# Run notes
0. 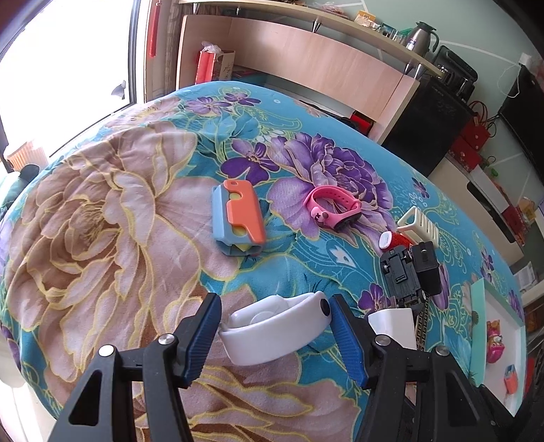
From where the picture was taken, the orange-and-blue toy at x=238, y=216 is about 17.3 cm away.
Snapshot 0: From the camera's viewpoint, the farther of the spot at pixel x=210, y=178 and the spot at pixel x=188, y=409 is the spot at pixel x=210, y=178.
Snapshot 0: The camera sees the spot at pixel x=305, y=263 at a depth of 18.3 cm.
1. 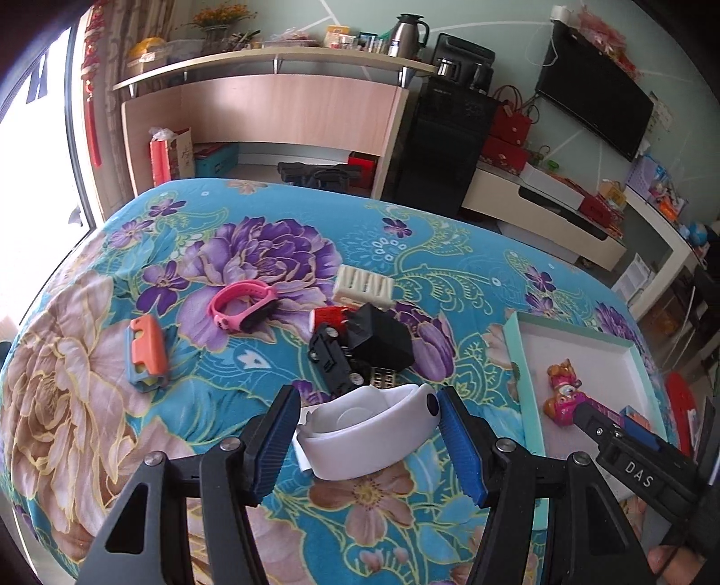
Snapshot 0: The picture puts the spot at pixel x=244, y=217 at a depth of 17.3 cm.
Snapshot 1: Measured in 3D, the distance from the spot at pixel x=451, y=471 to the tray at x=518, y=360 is 13.4 cm.
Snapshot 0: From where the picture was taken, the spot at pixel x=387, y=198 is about 28.4 cm away.
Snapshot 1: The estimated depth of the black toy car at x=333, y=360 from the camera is 20.7 cm.
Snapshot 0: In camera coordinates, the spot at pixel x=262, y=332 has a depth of 8.2 cm.
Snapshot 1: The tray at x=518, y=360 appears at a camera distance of 24.9 cm.
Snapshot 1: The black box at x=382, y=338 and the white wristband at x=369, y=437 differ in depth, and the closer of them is the white wristband.
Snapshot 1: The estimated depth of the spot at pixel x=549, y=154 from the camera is 121.9 cm.
